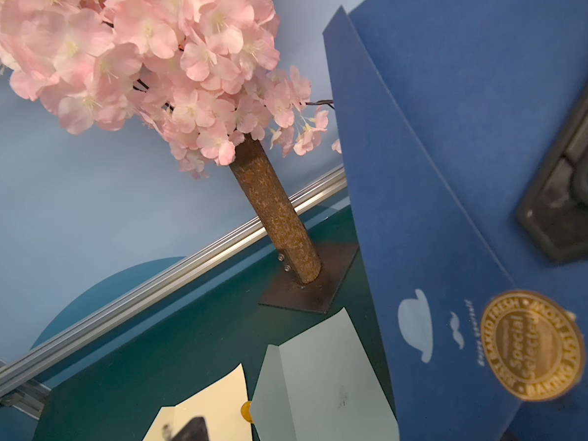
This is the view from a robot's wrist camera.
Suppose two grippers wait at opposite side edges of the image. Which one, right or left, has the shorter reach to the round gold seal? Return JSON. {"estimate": "right"}
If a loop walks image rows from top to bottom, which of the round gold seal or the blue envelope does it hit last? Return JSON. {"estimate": "the round gold seal"}
